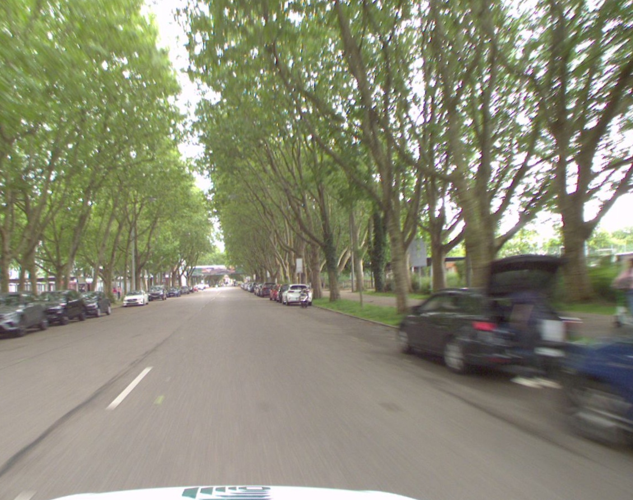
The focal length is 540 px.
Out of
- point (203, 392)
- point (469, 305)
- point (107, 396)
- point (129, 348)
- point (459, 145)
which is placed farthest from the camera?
point (459, 145)

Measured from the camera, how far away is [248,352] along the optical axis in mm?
11667

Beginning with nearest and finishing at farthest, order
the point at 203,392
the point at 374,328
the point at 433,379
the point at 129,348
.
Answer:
the point at 203,392
the point at 433,379
the point at 129,348
the point at 374,328

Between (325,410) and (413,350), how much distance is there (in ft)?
19.7

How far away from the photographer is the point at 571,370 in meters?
6.05

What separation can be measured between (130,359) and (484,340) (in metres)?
6.61

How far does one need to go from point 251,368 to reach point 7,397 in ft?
13.3

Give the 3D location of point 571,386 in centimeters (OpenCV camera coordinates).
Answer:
(251, 140, 605)

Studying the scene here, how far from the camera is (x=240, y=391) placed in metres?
7.46

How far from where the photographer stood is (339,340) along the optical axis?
14610 millimetres

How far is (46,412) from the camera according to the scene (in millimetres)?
5987

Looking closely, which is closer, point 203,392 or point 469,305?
point 203,392

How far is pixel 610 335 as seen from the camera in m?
5.71

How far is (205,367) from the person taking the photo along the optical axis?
31.6 ft

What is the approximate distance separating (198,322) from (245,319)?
2231 millimetres

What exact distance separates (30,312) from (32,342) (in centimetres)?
410

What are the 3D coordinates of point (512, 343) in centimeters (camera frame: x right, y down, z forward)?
(286, 143, 887)

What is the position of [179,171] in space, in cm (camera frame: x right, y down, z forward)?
(-1065, -588, 4027)

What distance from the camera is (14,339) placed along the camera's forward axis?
16559 mm

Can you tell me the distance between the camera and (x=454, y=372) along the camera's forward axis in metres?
9.52

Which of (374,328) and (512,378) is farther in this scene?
(374,328)

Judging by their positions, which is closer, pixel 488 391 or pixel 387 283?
pixel 488 391

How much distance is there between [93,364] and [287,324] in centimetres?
1070
